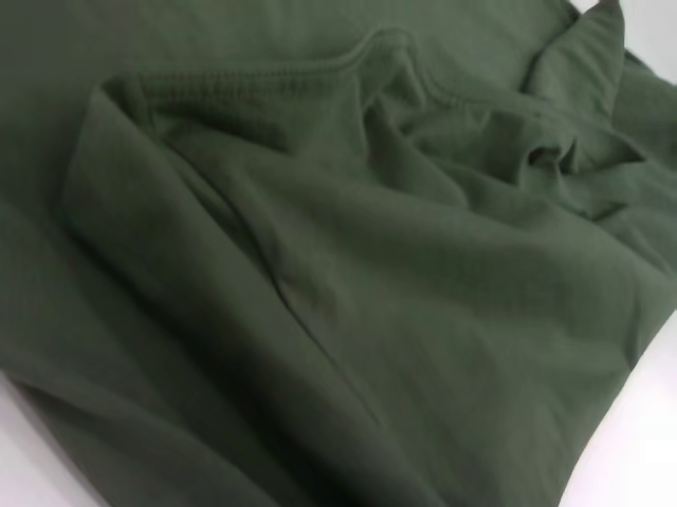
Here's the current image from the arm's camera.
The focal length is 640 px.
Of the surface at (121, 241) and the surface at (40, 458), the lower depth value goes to the surface at (40, 458).
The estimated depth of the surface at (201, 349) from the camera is 0.209 m.
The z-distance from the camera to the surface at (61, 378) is 0.181 m.
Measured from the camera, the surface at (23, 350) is 0.179 m away.
